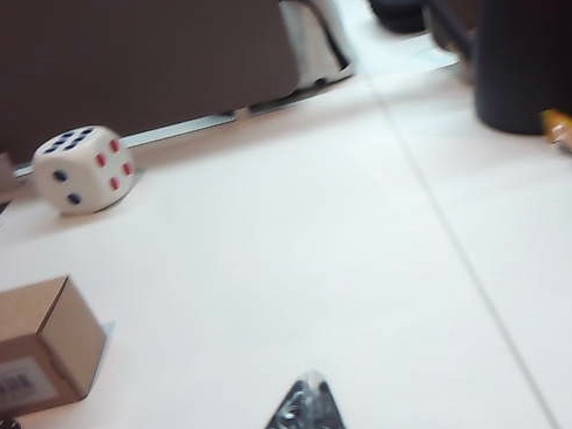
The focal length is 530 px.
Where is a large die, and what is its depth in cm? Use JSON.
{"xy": [84, 170], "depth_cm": 60.7}
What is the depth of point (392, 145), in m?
0.625
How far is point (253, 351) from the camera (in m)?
0.389
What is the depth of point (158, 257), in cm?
52.4
